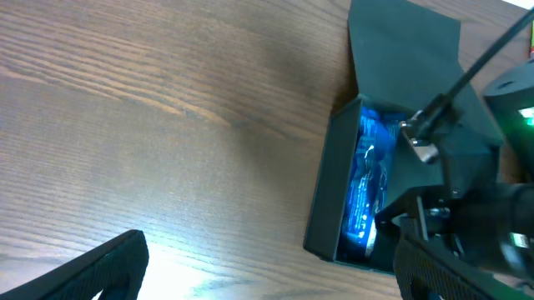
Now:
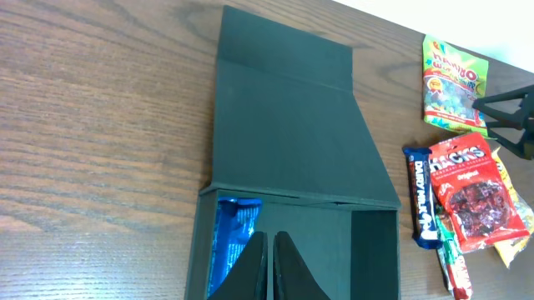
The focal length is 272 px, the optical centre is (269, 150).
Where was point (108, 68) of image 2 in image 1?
[273, 23]
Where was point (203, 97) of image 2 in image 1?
[335, 51]
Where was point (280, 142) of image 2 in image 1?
[403, 82]
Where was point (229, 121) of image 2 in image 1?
[364, 62]
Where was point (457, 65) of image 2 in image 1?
out of view
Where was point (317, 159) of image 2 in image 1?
[431, 98]
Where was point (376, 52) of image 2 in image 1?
[483, 26]
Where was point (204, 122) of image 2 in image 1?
[335, 68]
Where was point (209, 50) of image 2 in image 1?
[341, 15]
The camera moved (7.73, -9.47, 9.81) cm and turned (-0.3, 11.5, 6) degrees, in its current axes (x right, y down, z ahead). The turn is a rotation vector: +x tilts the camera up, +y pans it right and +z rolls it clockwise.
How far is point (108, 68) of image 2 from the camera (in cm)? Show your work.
Same point in image 1: (273, 23)
Lens distortion: small
Corrected for the turn = (273, 23) rotated by (0.3, -11.5, -6) degrees = (204, 22)
Shift in x = 204 - 108 = 96 px
Pixels from centre = 204 - 269 = -65 px
Depth = (focal length * move right - pixels from centre * move ahead) / shift = (272 * 7.73 - (-65) * 9.81) / 96 = (2102.56 - (-637.65)) / 96 = 2740.21 / 96 = 28.5 cm
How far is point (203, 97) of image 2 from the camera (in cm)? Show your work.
Same point in image 1: (335, 51)
Lens distortion: small
Corrected for the turn = (335, 51) rotated by (0.3, -11.5, -6) degrees = (269, 48)
Shift in x = 269 - 203 = 66 px
Pixels from centre = 269 - 269 = 0 px
Depth = (focal length * move right - pixels from centre * move ahead) / shift = (272 * 7.73 - 0 * 9.81) / 66 = (2102.56 - 0) / 66 = 2102.56 / 66 = 31.9 cm
